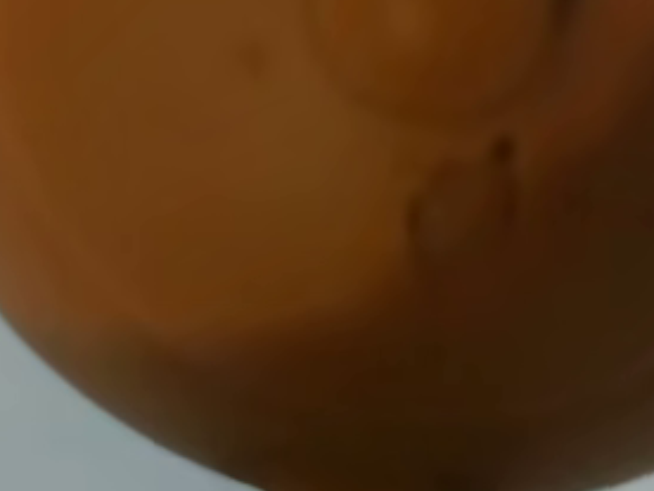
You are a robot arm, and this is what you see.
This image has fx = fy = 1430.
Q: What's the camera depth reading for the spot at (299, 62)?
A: 9.2cm
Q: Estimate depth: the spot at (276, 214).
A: 9.5cm
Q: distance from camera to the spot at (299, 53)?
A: 9.2cm
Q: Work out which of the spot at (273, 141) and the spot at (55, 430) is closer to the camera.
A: the spot at (273, 141)
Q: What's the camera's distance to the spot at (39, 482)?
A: 40.4cm
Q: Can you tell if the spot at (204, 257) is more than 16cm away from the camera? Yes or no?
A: no
